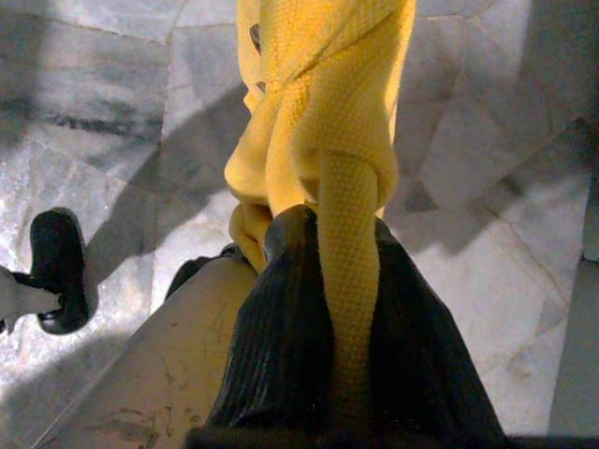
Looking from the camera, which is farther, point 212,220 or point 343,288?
point 212,220

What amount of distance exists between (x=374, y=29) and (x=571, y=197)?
74.0cm

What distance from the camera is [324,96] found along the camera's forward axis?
6.8 centimetres

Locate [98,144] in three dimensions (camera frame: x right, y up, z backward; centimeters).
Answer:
(-31.3, 11.5, -58.9)

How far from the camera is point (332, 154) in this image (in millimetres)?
65

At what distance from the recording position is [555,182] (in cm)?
64.6

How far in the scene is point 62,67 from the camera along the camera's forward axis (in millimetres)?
581

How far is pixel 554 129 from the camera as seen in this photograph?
634mm

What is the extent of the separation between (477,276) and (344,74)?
0.67 m

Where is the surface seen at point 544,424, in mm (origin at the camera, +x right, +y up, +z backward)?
(435, -365, -662)

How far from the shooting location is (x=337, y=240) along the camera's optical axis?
0.200 feet

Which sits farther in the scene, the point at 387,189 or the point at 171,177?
the point at 171,177

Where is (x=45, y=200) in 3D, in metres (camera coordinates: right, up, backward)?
(-0.397, 0.027, -0.589)

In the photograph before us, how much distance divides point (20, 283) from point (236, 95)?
39.2 centimetres

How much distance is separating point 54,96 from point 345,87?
66.5cm

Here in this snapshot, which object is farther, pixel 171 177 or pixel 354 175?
pixel 171 177

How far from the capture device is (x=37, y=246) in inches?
22.28

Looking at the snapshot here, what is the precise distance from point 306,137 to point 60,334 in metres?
0.66

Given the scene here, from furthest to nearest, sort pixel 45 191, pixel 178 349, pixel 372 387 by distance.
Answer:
pixel 45 191 > pixel 178 349 > pixel 372 387

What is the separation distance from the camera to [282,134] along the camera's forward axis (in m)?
0.09

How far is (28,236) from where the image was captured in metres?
0.59

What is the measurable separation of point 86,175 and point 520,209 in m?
0.72

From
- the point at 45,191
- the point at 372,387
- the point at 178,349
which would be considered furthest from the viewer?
the point at 45,191
